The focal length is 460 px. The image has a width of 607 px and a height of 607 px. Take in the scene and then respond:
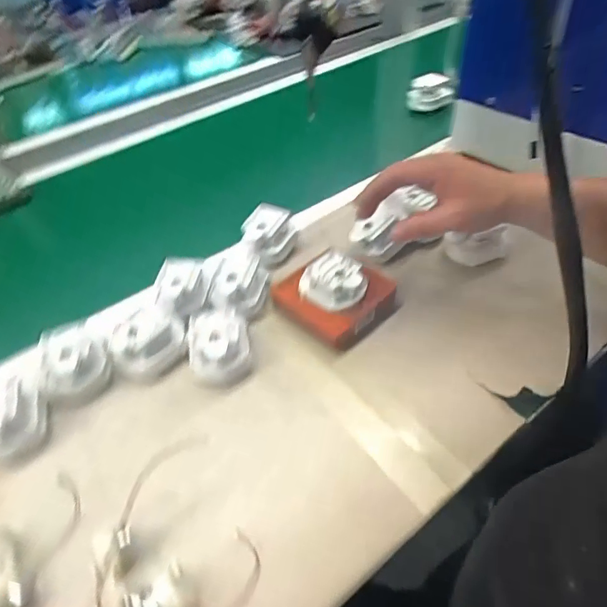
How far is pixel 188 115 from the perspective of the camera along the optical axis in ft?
3.275

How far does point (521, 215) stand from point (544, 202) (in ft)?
0.067

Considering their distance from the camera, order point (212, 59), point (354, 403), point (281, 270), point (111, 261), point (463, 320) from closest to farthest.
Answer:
point (354, 403) → point (463, 320) → point (281, 270) → point (111, 261) → point (212, 59)

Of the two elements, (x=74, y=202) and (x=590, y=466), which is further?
(x=74, y=202)

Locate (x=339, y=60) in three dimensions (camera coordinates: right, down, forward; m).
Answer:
(0.079, -0.536, 1.006)

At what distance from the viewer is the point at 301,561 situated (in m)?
0.334

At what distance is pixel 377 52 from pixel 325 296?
80.5cm

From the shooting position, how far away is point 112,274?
994mm

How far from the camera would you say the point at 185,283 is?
0.481 m

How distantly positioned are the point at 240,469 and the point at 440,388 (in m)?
0.198

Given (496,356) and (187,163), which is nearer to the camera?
(496,356)

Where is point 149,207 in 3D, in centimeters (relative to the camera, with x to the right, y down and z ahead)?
(-32.3, -20.1, 95.9)

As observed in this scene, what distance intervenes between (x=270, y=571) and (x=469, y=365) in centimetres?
25.6

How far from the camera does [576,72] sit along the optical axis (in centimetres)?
58.6

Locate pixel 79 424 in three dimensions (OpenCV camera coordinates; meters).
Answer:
(-0.210, 0.113, 0.428)

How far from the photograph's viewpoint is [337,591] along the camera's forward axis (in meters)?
0.323

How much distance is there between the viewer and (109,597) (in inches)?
11.84

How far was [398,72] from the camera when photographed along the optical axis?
3.374ft

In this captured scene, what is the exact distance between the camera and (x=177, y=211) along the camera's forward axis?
99.7cm

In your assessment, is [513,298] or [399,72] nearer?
[513,298]

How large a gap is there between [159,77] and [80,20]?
25.3 centimetres

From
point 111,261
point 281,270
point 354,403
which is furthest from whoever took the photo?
point 111,261
